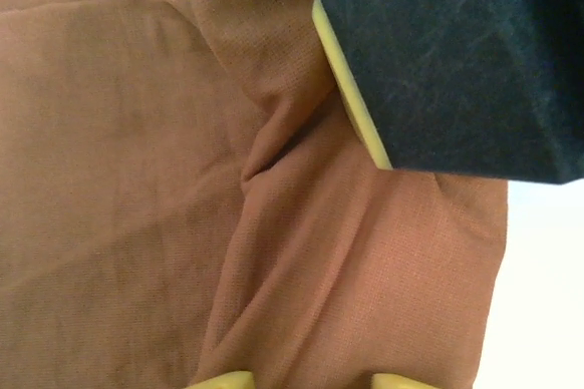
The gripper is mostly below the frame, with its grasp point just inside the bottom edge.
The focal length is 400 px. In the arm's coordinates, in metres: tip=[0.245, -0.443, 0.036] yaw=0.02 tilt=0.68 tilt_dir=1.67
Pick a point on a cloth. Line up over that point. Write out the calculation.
Cloth: pixel (331, 297)
Where the gripper would land: (318, 381)
Error right in the picture ~ 0.003 m
Error up in the picture ~ 0.021 m
Picture right, in the arm's axes = (cos(yaw), sin(yaw)) = (cos(0.02), sin(0.02)) = (1.000, 0.020)
Picture up, in the arm's axes = (-sin(yaw), cos(yaw)) = (-0.020, 1.000)
Move = error right * picture right + error up * picture up = 0.003 * (1.000, 0.020) + 0.021 * (-0.020, 1.000) = (0.003, 0.021) m
New position = tip + move = (0.245, -0.443) + (0.003, 0.021) = (0.248, -0.422) m
Length of the move = sqrt(0.003**2 + 0.021**2) = 0.021 m
Lined up to begin with (within 0.02 m)? 0.021 >= 0.02, so no
